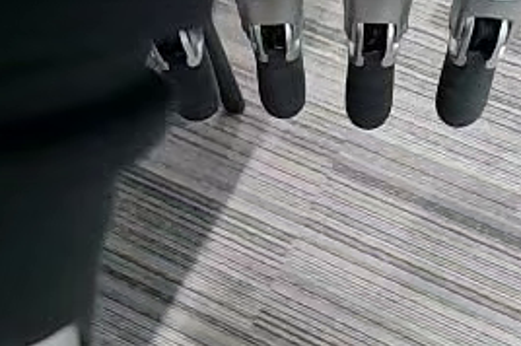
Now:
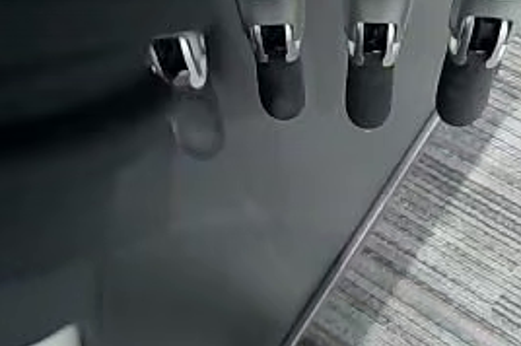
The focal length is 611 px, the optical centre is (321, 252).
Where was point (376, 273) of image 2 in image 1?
[137, 303]
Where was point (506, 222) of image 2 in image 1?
[254, 241]
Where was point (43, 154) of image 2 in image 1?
on the gripper
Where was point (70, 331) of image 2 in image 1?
on the gripper
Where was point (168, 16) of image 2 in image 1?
on the gripper
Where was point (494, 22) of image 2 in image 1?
on the gripper
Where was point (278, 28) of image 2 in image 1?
on the gripper
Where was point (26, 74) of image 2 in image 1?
on the gripper
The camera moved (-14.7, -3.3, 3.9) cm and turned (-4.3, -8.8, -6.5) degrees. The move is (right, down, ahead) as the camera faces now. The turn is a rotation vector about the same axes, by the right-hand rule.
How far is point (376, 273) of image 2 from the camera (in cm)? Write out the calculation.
Match in image 1: (137, 303)
Lens distortion: small
Corrected for the turn = (137, 303) rotated by (4.3, 8.8, 6.5) degrees = (234, 241)
Parallax in x = 234 − 376 = -142 px
Pixels from centre = 234 − 321 = -87 px
Depth = (focal length × move right − pixels from centre × move ahead) ÷ parallax = (611 × (-14.7) − (-87) × 3.9) ÷ (-142) = (-8981.7 − (-339.3)) ÷ (-142) = -8642.4 ÷ (-142) = 60.9 cm
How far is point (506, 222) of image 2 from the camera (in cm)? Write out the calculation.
Match in image 1: (254, 241)
Lens distortion: small
Corrected for the turn = (254, 241) rotated by (4.3, 8.8, 6.5) degrees = (352, 193)
Parallax in x = 352 − 506 = -154 px
Pixels from centre = 352 − 321 = 31 px
Depth = (focal length × move right − pixels from centre × move ahead) ÷ parallax = (611 × (-14.7) − 31 × 3.9) ÷ (-154) = (-8981.7 − 120.9) ÷ (-154) = -9102.6 ÷ (-154) = 59.1 cm
